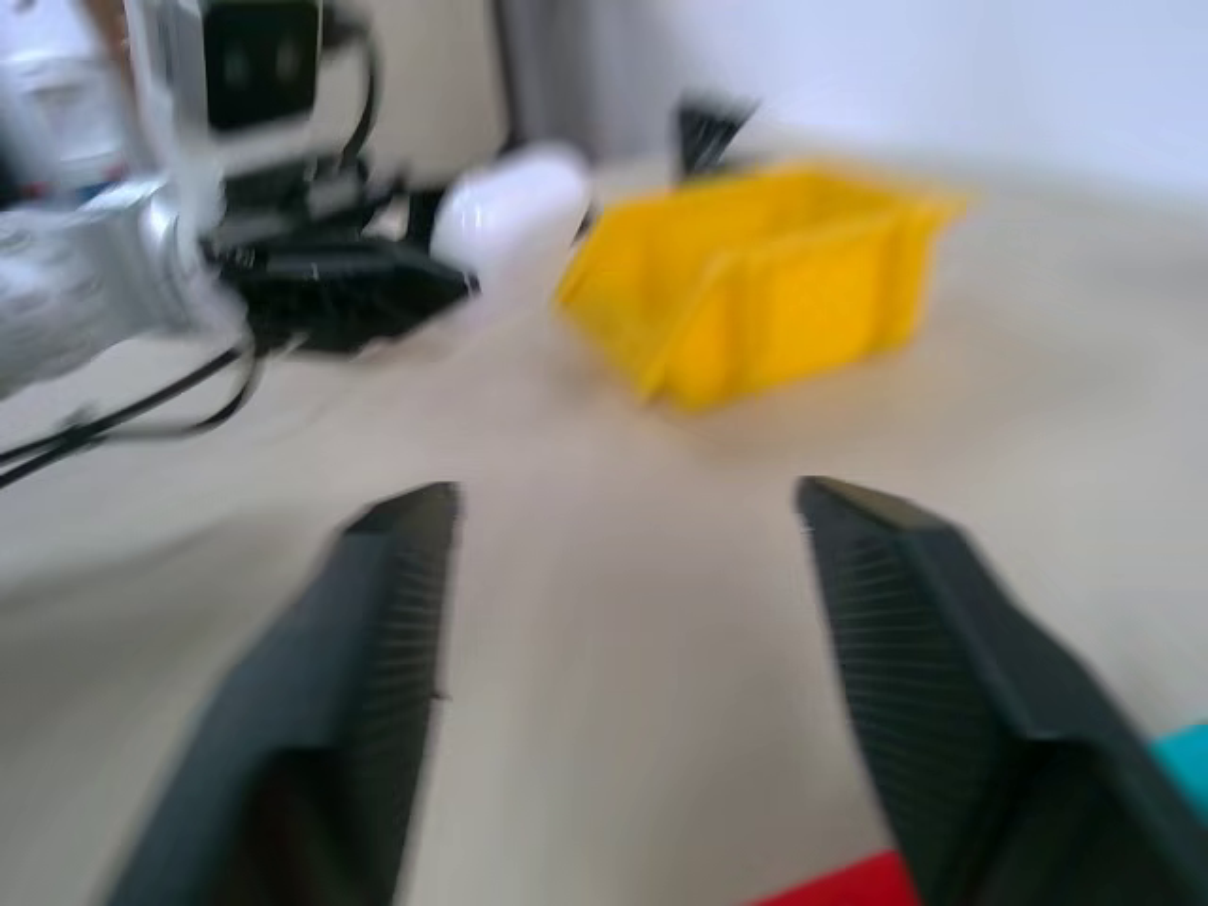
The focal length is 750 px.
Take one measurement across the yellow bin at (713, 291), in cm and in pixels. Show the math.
Real size: about 18.6 cm
Edge pixels: (582, 329), (940, 228)
Size in pixels = sqrt((940 - 582)^2 + (329 - 228)^2) = 372 px
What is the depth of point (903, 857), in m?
0.074
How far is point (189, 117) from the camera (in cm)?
23.0
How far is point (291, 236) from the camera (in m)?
0.261
